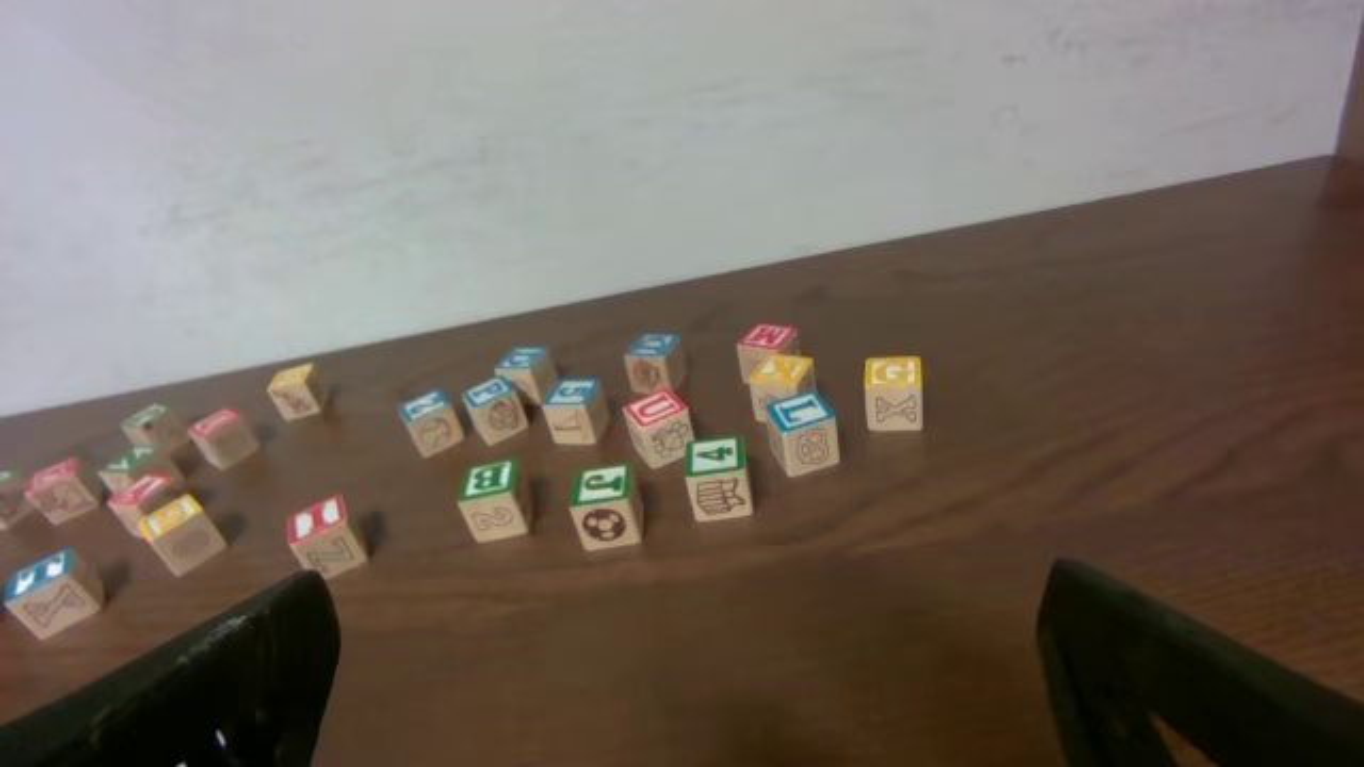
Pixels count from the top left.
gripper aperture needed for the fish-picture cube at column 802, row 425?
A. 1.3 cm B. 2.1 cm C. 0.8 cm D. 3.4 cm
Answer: D. 3.4 cm
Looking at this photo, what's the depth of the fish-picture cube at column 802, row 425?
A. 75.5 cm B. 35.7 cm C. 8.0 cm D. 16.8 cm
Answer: B. 35.7 cm
